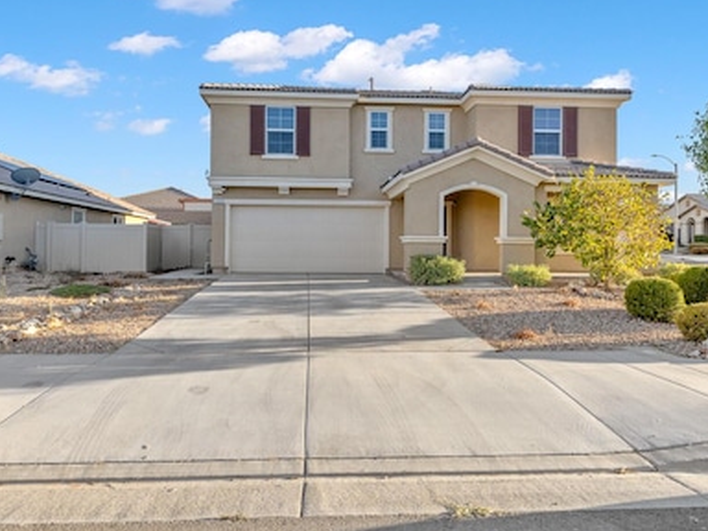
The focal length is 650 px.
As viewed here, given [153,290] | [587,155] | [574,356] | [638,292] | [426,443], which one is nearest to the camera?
[426,443]

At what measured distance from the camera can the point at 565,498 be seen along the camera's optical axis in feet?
15.1

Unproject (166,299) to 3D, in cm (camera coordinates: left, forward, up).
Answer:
(411, 1432, -74)

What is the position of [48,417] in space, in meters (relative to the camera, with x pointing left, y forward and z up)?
(2.82, 6.05, -1.40)

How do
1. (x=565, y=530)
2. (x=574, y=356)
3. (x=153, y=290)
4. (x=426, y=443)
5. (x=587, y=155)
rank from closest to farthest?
1. (x=565, y=530)
2. (x=426, y=443)
3. (x=574, y=356)
4. (x=153, y=290)
5. (x=587, y=155)

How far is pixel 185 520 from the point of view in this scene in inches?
166

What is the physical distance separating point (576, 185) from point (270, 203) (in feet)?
32.0

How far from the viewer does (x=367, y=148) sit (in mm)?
21476

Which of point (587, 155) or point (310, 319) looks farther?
point (587, 155)

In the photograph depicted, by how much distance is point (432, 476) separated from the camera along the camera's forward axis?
498cm

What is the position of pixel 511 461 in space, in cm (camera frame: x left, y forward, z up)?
(-124, 522, -155)

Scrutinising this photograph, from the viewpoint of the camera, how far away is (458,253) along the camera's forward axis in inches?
865

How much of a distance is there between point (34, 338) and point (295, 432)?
5728mm

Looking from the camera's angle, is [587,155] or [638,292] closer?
[638,292]

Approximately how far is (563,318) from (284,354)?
17.7 ft

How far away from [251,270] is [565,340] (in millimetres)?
13260

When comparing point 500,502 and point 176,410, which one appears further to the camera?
point 176,410

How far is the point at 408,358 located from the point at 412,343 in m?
0.97

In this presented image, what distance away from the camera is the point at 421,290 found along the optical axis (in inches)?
627

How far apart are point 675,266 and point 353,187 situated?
9.84 meters

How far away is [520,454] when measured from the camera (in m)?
5.35

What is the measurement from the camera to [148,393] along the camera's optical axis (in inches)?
269

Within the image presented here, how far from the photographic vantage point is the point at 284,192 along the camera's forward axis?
69.1 ft
